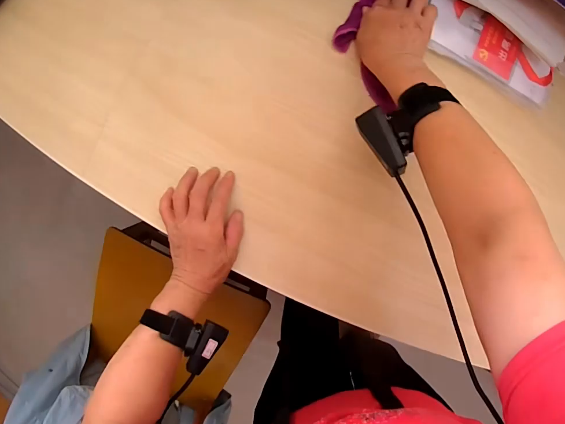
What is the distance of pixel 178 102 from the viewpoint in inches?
16.21

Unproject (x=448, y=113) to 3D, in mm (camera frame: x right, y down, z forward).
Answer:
(143, -83, 276)

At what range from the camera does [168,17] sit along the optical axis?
15.62 inches

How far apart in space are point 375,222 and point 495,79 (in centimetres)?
25.6

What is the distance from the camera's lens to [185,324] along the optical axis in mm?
372

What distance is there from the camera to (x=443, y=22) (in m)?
0.382

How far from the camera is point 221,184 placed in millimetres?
400

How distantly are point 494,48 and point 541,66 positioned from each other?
86mm

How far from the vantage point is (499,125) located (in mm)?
408

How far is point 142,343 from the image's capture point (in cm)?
33.4

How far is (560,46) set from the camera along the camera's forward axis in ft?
1.080

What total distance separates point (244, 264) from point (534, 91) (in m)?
0.462

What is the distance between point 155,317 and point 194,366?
77 millimetres

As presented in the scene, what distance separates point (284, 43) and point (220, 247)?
0.254 m

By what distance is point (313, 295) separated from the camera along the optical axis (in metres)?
0.443

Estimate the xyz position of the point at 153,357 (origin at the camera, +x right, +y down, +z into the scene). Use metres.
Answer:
(-0.136, 0.154, 0.332)

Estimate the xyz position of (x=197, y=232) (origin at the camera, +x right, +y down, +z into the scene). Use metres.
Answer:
(-0.094, 0.024, 0.387)
